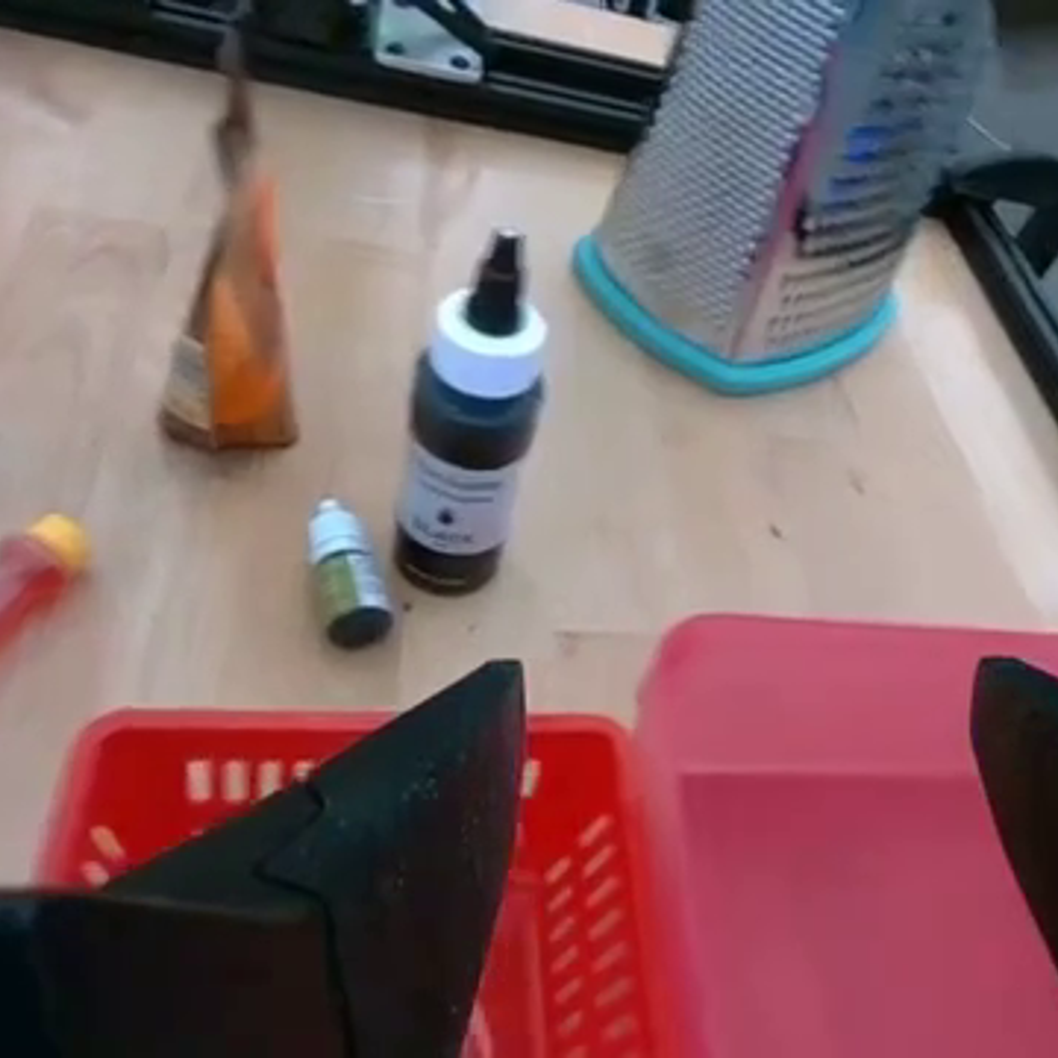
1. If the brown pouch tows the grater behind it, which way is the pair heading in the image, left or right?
Left.
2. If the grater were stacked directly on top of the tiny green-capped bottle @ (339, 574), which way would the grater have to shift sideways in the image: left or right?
Left.
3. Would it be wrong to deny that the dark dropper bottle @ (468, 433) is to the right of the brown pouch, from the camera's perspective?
Yes.
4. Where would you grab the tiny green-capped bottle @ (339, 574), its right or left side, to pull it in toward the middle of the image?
Right.
